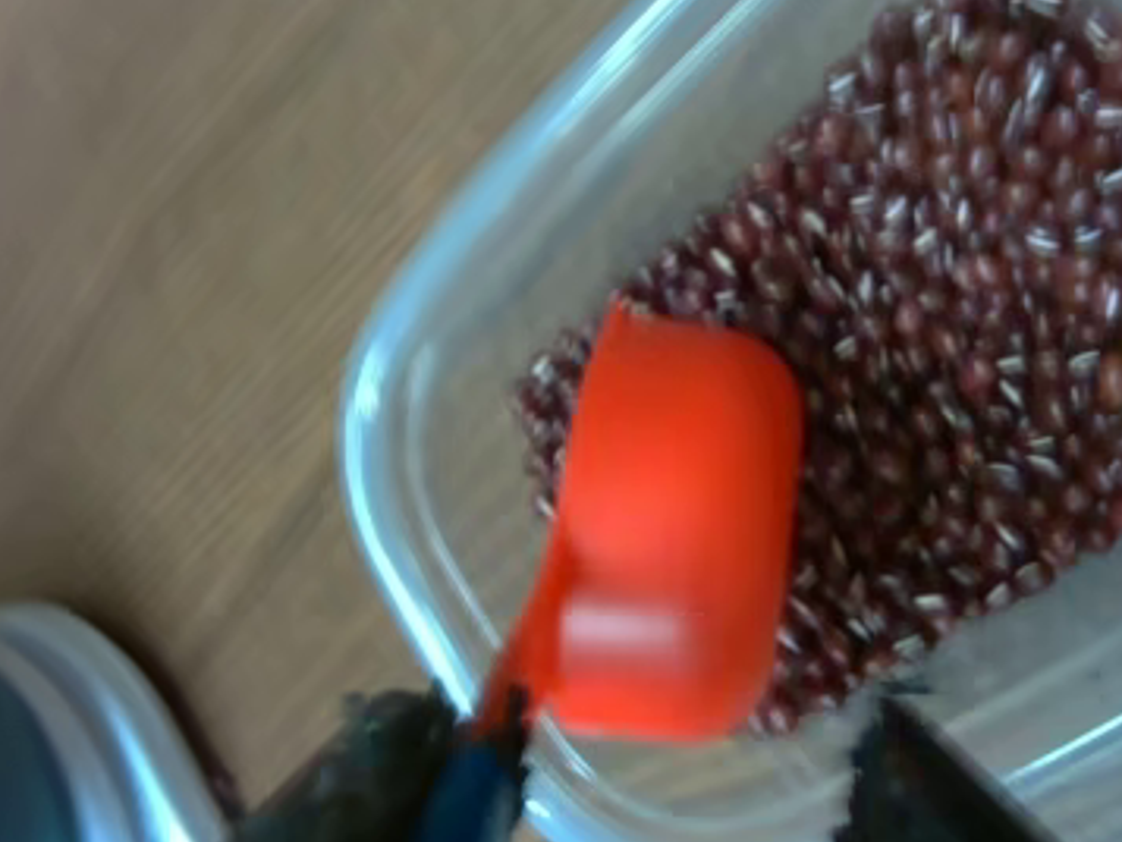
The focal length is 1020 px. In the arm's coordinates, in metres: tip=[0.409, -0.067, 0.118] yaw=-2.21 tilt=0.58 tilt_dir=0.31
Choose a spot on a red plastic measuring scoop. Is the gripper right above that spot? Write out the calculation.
Red plastic measuring scoop: pixel (642, 645)
Spot straight below the gripper: (924, 522)
Offset right in the image ≈ -0.027 m
Offset up in the image ≈ -0.009 m
Image right, in the arm's axes = (cos(yaw), sin(yaw)) = (cos(-2.21), sin(-2.21)) = (-0.597, -0.803)
Image up, in the arm's axes = (-sin(yaw), cos(yaw)) = (0.803, -0.597)
Move = offset right × image right + offset up × image up = -0.027 × (-0.597, -0.803) + (-0.009) × (0.803, -0.597) = (0.009, 0.027) m
New position = tip + move = (0.409, -0.067) + (0.009, 0.027) = (0.418, -0.040) m
Length of the move = √(0.009² + 0.027²) = 0.028 m
Lined up (within 0.02 m)? 0.028 ≥ 0.02, so no
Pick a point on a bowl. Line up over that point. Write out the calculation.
Bowl: pixel (696, 821)
Spot straight below the gripper: (924, 522)
Offset right in the image ≈ -0.027 m
Offset up in the image ≈ -0.045 m
Image right, in the arm's axes = (cos(yaw), sin(yaw)) = (cos(-2.21), sin(-2.21)) = (-0.597, -0.803)
Image up, in the arm's axes = (-sin(yaw), cos(yaw)) = (0.803, -0.597)
Move = offset right × image right + offset up × image up = -0.027 × (-0.597, -0.803) + (-0.045) × (0.803, -0.597) = (-0.020, 0.049) m
New position = tip + move = (0.409, -0.067) + (-0.020, 0.049) = (0.389, -0.018) m
Length of the move = √((-0.020)² + 0.049²) = 0.053 m
Lined up to begin with (within 0.02 m)? 0.053 ≥ 0.02, so no
